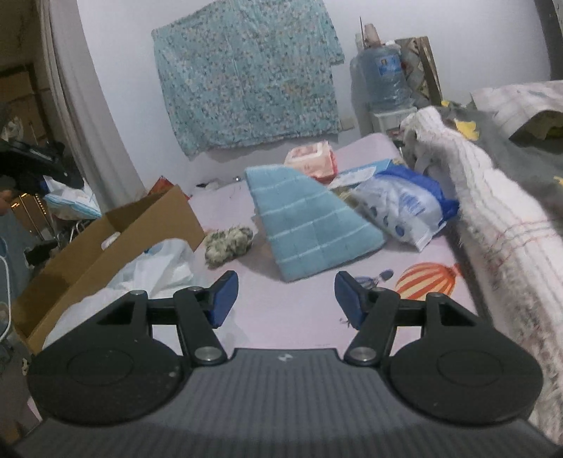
depth to pixel (373, 277) = 0.26 m.
lens-to-pixel (322, 16) distance = 1.34 m.
pixel (117, 157) / pixel (113, 143) distance = 0.10 m.
range pixel (125, 103) to pixel (322, 16) = 1.41 m.
estimated depth of pixel (117, 157) = 1.39 m.
